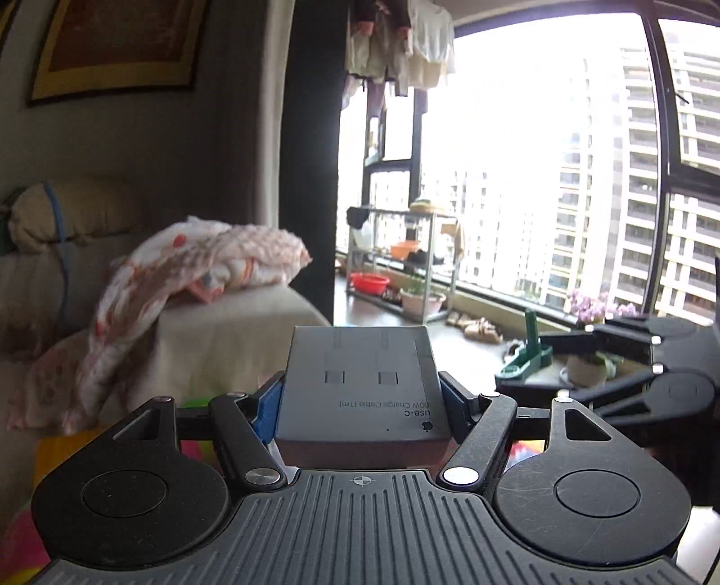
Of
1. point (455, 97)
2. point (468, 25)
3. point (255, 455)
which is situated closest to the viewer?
point (255, 455)

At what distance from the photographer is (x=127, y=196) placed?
31.99 inches

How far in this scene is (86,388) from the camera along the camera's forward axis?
1.161 feet

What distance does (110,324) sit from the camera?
39.8 cm

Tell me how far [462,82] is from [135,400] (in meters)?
2.708

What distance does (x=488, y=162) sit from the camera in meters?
2.247

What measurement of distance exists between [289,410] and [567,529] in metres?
0.096

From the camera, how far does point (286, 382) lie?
124 millimetres

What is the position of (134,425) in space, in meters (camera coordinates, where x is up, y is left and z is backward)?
(-0.035, 0.062, -0.072)

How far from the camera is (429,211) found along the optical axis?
208.0 cm

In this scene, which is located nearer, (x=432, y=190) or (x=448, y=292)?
(x=448, y=292)

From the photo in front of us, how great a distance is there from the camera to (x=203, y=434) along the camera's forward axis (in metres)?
0.083

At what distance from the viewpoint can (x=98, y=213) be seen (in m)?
0.736

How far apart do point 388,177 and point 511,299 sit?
5.223 feet

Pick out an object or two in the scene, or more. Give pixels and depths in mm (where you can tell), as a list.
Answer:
- crumpled blanket (180, 275): 415 mm
- white cable box (360, 387)

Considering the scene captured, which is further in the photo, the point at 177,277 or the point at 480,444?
the point at 177,277

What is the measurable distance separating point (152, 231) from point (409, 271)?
80.98 inches

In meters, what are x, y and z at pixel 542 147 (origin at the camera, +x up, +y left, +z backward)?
(1.023, -1.242, -1.892)
